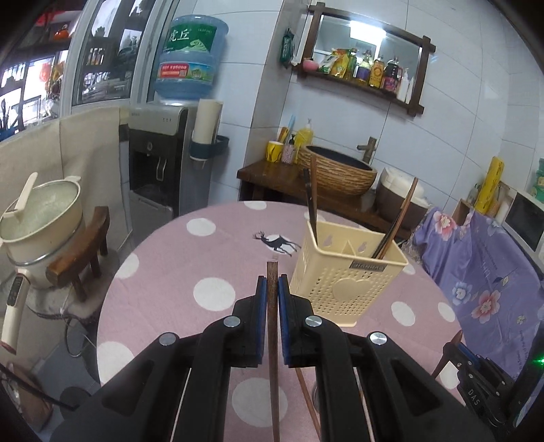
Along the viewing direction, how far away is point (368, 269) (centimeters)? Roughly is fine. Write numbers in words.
twenty-four centimetres

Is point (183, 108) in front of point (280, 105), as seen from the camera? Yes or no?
yes

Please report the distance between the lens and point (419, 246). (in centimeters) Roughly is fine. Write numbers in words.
seventy-two centimetres

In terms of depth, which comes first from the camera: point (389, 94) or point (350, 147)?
point (389, 94)

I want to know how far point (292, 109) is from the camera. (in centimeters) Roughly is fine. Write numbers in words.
one hundred eight centimetres

